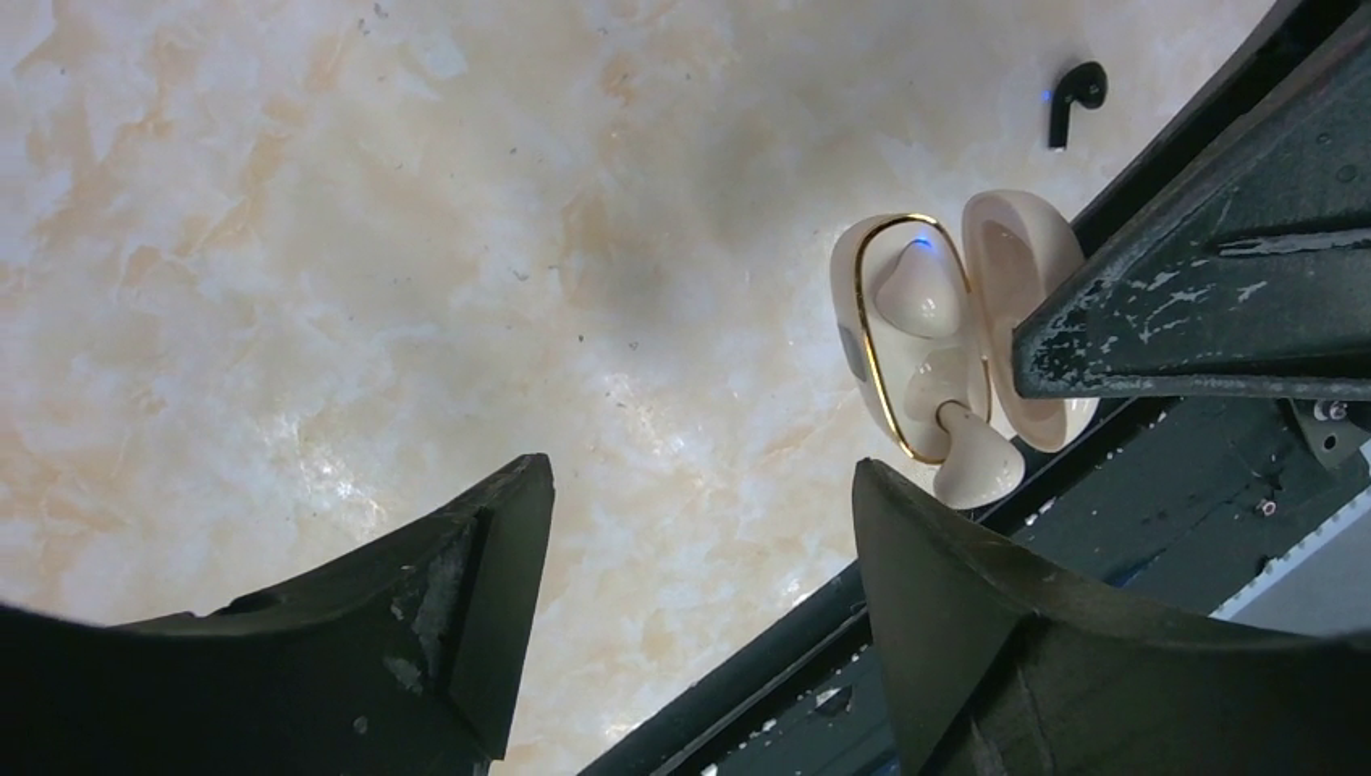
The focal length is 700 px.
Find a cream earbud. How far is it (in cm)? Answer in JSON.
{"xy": [978, 476], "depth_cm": 13.6}
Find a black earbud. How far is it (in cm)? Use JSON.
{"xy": [1082, 88], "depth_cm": 25.8}
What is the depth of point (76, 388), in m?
0.22
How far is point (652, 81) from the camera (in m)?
0.23
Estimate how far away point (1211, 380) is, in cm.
11.4
